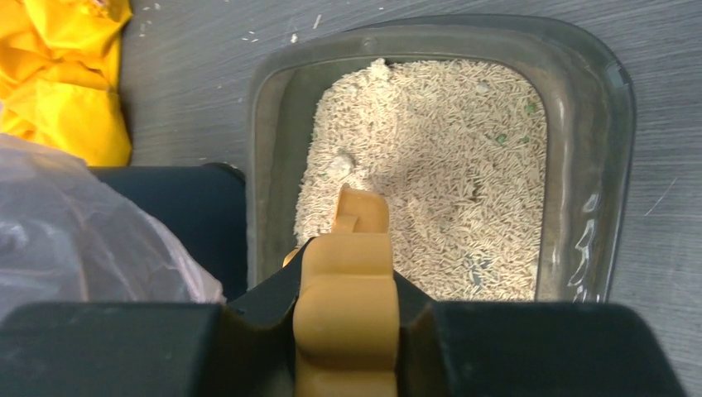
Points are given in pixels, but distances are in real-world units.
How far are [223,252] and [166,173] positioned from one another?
0.369 feet

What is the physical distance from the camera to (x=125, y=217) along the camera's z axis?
28.0 cm

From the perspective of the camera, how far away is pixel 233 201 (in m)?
0.403

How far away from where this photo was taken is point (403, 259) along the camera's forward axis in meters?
0.300

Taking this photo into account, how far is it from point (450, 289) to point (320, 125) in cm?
18.7

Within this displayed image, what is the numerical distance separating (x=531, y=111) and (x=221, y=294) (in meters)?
0.282

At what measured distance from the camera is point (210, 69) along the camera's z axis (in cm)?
46.1

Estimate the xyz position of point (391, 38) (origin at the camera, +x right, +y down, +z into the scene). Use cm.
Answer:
(2.4, -8.9, 19.2)

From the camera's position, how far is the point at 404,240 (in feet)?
0.975

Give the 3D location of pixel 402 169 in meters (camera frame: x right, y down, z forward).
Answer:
(0.046, -0.028, 0.293)

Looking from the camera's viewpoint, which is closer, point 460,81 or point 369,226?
point 369,226

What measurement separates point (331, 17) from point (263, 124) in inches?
5.78

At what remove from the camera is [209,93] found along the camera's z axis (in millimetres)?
467

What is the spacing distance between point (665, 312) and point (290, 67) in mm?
285

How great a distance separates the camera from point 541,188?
0.240 m

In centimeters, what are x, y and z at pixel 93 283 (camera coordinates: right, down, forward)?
(-17.8, 5.7, 25.0)

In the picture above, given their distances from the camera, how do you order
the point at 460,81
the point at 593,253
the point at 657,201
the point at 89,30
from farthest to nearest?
the point at 89,30 → the point at 460,81 → the point at 657,201 → the point at 593,253

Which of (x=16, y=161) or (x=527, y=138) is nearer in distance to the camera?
(x=527, y=138)

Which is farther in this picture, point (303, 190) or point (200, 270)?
point (303, 190)

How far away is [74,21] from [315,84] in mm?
489

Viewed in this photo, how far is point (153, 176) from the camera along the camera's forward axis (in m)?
0.374

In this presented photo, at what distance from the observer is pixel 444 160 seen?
273mm

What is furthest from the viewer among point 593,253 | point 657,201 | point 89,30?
point 89,30
